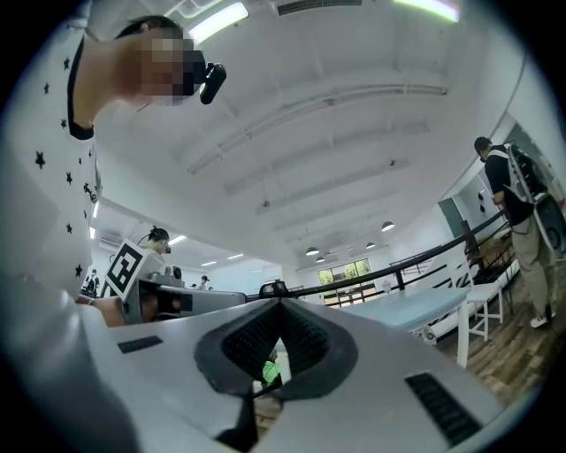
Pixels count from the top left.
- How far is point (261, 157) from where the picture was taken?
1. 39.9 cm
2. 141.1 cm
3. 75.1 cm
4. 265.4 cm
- 4
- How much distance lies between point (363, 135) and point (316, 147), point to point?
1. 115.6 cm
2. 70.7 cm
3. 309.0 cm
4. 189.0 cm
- 1
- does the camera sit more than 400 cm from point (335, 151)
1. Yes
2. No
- 2
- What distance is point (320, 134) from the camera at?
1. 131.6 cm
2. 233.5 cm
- 2
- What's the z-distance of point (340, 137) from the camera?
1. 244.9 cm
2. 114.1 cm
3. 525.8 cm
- 1
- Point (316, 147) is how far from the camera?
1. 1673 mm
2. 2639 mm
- 2
